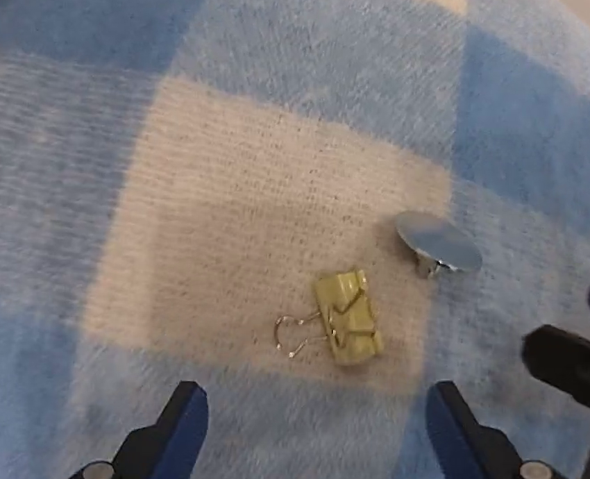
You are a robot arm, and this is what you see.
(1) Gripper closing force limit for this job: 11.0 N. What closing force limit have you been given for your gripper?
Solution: 11.0 N
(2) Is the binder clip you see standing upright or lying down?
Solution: Lying down
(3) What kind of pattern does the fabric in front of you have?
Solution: It has a pattern of large checks in blue and cream.
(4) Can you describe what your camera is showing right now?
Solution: A small yellow binder clip and a round, shiny metal object lie on checked fabric, with dark gripper parts visible along the lower and right edges.
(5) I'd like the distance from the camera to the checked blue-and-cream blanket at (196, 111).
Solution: The depth is 6.0 inches.
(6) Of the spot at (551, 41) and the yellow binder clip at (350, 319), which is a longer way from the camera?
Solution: I'd go with the spot at (551, 41).
